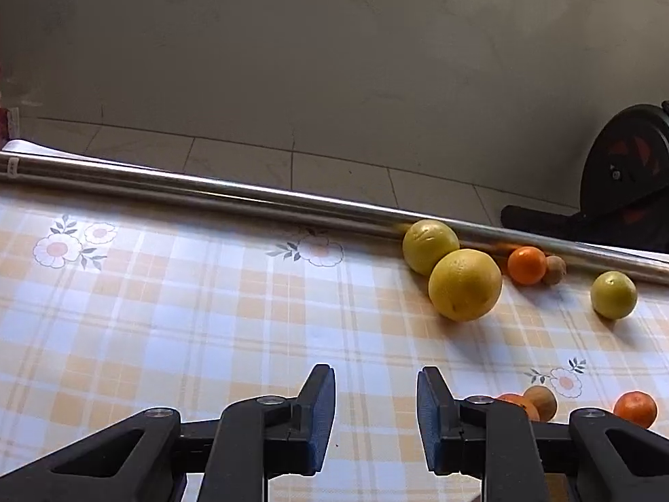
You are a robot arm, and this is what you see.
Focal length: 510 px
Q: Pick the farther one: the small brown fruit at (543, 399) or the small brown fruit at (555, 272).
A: the small brown fruit at (555, 272)
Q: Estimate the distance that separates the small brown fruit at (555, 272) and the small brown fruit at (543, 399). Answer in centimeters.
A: approximately 17.0 centimeters
